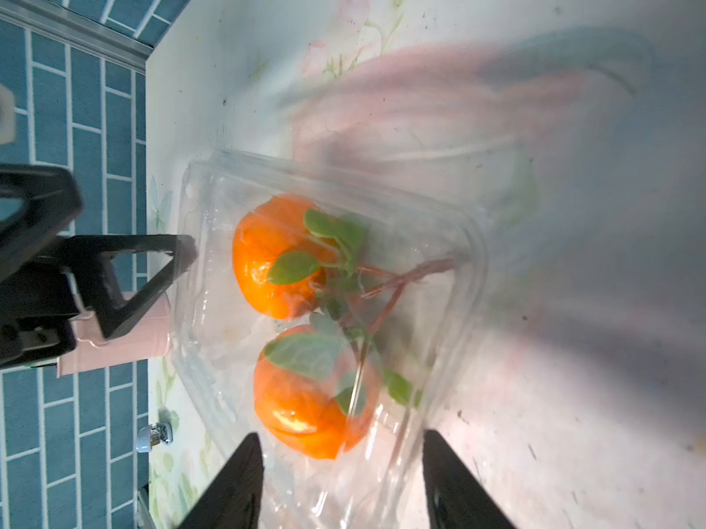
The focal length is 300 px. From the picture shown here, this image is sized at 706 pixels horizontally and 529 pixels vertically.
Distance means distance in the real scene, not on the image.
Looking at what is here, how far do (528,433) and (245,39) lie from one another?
327 mm

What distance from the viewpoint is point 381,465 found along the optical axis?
0.533ft

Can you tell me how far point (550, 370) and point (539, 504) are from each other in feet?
0.162

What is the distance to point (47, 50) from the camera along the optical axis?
1.350ft

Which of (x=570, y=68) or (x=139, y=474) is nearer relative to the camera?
(x=570, y=68)

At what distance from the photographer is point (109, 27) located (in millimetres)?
426

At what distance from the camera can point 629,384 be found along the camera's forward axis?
102 millimetres

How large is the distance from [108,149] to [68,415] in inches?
16.25

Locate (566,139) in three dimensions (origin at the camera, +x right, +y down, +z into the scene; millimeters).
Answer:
(77, -42, 114)

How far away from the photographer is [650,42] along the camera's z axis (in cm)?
10.1

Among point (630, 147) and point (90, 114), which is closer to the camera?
point (630, 147)

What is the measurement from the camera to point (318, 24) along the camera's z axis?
199 millimetres

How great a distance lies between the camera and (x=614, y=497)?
0.342ft

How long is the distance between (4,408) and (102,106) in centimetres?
45.1

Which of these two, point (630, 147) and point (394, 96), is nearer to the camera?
point (630, 147)

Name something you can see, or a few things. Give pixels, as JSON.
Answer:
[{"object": "pink cup", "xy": [122, 340]}]

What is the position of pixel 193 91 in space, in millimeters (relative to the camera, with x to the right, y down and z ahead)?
(-186, -186, 338)

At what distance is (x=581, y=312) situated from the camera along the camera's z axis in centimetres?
11.1
